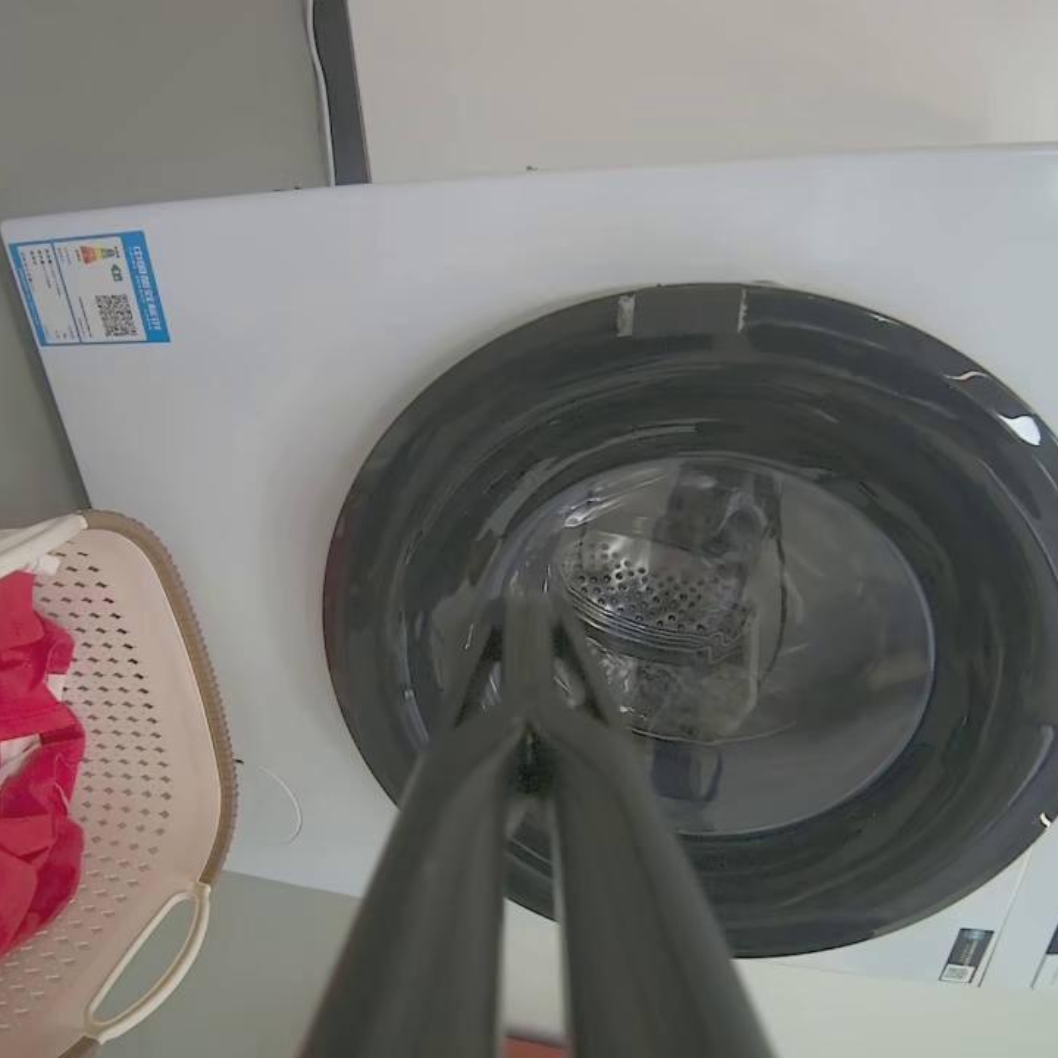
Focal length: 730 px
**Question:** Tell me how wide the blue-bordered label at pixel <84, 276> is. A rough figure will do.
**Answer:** Approximately 6 centimetres.

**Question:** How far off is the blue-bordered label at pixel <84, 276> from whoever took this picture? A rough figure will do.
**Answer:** Approximately 45 centimetres.

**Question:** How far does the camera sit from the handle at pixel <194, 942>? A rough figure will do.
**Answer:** Approximately 48 centimetres.

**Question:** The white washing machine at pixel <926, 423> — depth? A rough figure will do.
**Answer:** Approximately 36 centimetres.

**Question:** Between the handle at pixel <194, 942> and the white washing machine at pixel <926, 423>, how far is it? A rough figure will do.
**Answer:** Approximately 55 centimetres.

